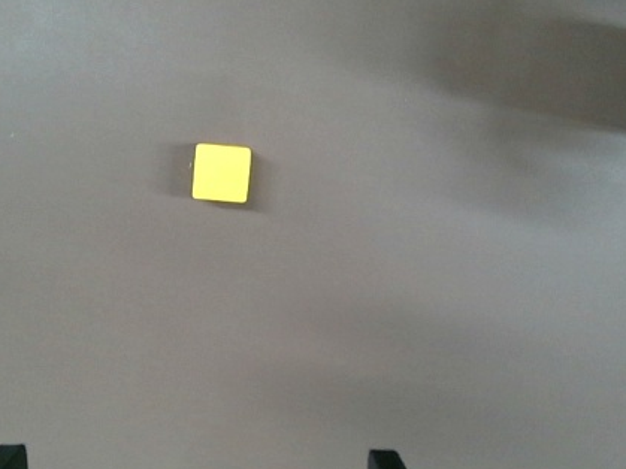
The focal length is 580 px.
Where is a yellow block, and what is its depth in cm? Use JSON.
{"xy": [223, 168], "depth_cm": 52.2}
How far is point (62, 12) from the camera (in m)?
0.536
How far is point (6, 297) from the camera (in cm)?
58.8
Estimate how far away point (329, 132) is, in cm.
56.6
